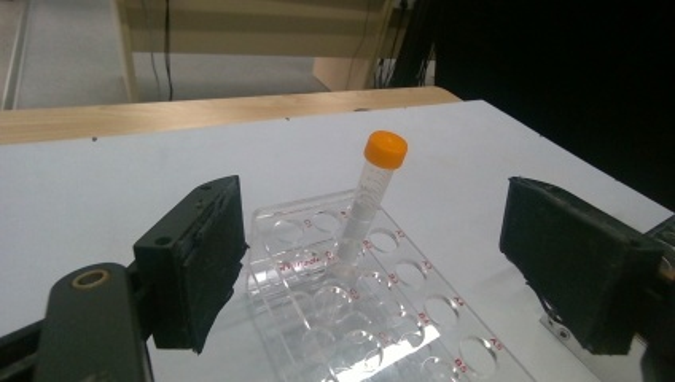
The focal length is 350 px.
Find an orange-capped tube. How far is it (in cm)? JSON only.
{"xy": [386, 150], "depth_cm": 17.3}
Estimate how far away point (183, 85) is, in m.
1.927
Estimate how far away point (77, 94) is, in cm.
165.6
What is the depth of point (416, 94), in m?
0.640
